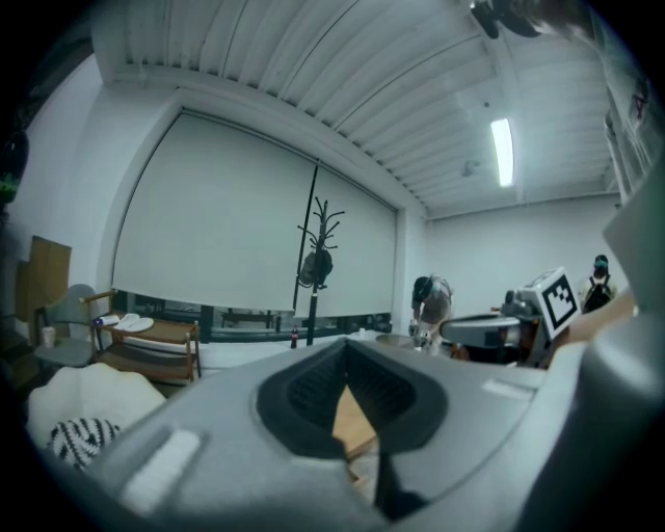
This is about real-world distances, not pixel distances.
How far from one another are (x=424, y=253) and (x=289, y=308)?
9.056 feet

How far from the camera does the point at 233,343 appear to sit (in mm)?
1171

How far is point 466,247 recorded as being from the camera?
2.539 metres

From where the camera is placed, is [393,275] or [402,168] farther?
[393,275]

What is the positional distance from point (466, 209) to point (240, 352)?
3953mm

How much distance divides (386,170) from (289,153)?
1427 millimetres

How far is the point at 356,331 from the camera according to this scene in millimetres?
2109

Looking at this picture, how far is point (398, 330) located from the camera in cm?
226.6

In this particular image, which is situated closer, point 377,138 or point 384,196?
point 377,138

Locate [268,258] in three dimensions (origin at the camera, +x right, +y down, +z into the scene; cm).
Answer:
(-65.2, -3.8, 137.7)

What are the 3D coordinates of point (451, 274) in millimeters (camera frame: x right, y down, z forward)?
(2201, 248, 2687)

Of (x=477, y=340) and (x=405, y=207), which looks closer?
(x=477, y=340)

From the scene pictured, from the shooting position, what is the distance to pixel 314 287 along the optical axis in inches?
44.51

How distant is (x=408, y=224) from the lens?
261.9cm

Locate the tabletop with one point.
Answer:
(351, 419)

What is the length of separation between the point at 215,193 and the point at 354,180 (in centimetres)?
171.3

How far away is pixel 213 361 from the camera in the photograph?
2.873 ft

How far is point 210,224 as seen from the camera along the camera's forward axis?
3.503 feet
